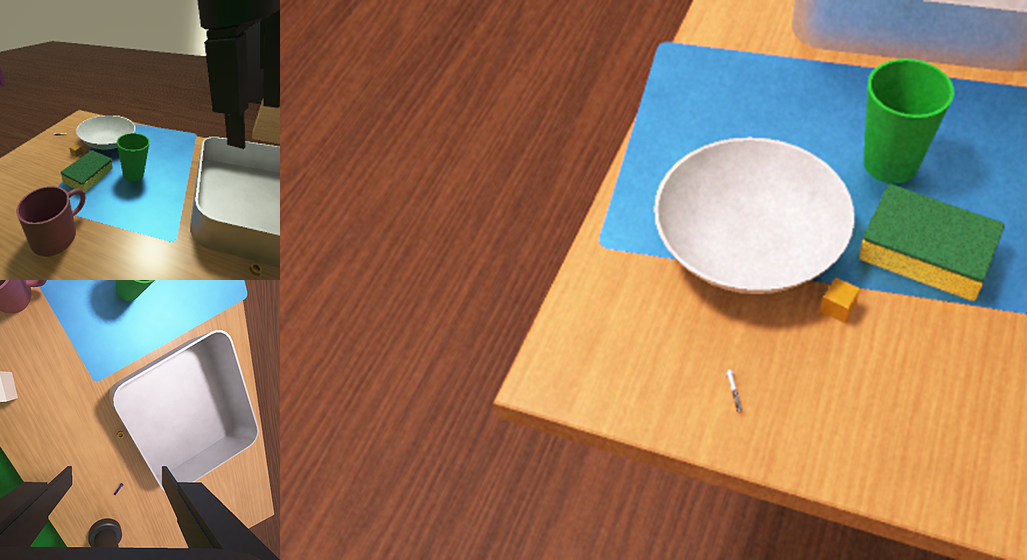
What's nearer the camera in this picture, the surface at (x=63, y=336) or the nut at pixel (x=121, y=436)? the surface at (x=63, y=336)
What's nearer the camera in this picture, the bolt at pixel (x=118, y=489) or the surface at (x=55, y=372)? the surface at (x=55, y=372)
What's nearer the camera in this picture, the bin at pixel (x=188, y=408) or the surface at (x=262, y=497)? the bin at pixel (x=188, y=408)
The bolt at pixel (x=118, y=489) to the bin at pixel (x=188, y=408), how far? Use mm. No need to be exact. roughly 273 mm
How much distance separates the camera from the surface at (x=130, y=502)? Use mm. No need to be exact. roughly 479 mm
So how far away from us is the surface at (x=96, y=508) in this picture? Use mm. No need to be exact. roughly 454 mm
Is the gap between the camera and the surface at (x=147, y=394) smaller than 300 mm? Write 1 for yes and 0 for no. 0
How far is the nut at pixel (x=121, y=436) from the surface at (x=55, y=372)? Use mm. No need to be exact. roughly 204 mm
